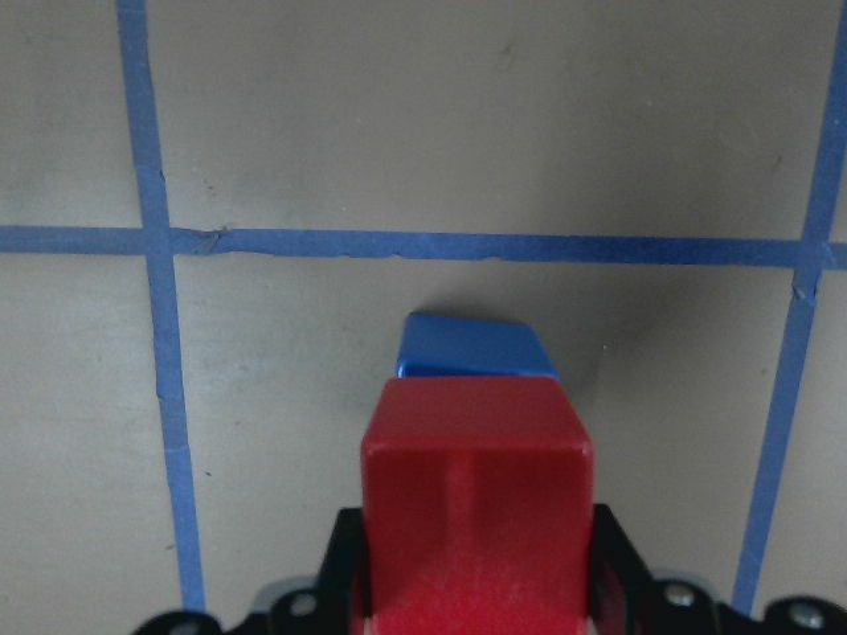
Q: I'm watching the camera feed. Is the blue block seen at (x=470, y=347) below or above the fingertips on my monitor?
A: above
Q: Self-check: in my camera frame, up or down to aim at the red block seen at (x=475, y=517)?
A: up
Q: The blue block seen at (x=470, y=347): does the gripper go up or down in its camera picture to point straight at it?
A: up
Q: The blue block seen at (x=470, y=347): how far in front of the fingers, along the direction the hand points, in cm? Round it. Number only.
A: 5
